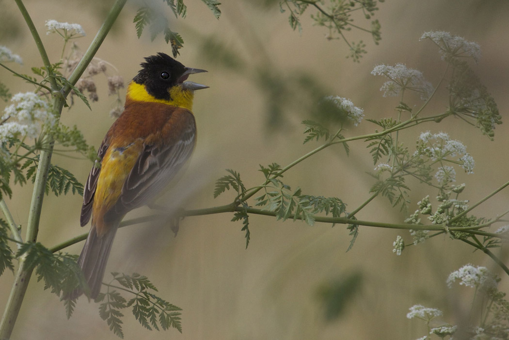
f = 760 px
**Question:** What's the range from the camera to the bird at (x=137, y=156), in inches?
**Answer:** 17.7 in

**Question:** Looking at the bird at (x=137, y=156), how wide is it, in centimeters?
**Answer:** 4.9 cm

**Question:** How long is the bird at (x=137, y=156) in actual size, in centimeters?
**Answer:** 15.6 cm

